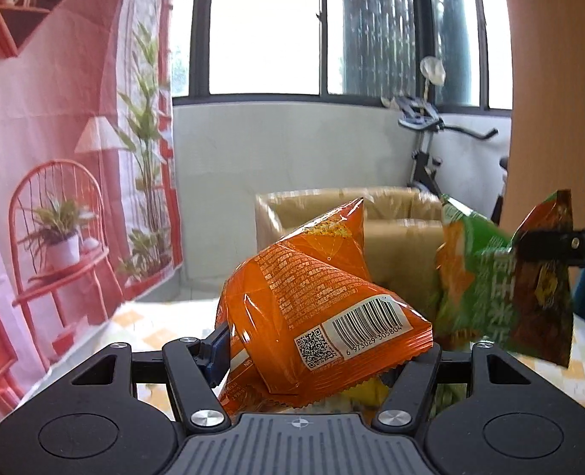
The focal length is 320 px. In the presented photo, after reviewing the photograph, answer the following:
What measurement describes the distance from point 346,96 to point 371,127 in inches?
9.96

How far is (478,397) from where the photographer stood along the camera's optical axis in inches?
2.32

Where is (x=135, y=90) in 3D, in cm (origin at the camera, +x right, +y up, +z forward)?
(-62.9, 59.3, 106.2)

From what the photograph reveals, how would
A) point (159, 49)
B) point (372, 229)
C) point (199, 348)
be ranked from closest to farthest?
1. point (199, 348)
2. point (372, 229)
3. point (159, 49)

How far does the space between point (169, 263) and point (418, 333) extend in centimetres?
145.8

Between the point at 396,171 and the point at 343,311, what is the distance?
196.3 cm

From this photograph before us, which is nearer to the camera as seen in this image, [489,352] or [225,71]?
[489,352]

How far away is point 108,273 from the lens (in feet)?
3.347

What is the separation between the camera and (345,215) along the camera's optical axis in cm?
15.1

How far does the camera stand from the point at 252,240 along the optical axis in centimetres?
181.8

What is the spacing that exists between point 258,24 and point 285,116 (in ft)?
2.091

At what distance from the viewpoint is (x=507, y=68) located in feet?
4.074

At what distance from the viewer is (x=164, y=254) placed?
53.84 inches

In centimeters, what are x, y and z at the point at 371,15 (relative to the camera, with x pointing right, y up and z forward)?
(52.2, 151.4, 172.8)

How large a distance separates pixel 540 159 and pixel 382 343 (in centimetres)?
77.3

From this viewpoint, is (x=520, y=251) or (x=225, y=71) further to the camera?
(x=225, y=71)

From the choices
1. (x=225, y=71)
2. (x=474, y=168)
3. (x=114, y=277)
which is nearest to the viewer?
(x=114, y=277)

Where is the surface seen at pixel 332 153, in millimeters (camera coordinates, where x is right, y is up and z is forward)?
(226, 491, 1791)

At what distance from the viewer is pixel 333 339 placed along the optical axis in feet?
0.334

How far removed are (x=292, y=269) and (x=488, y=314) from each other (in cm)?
15.9

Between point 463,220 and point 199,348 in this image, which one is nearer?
point 199,348

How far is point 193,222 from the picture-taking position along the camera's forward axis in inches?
66.92

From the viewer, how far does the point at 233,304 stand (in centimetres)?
12.6
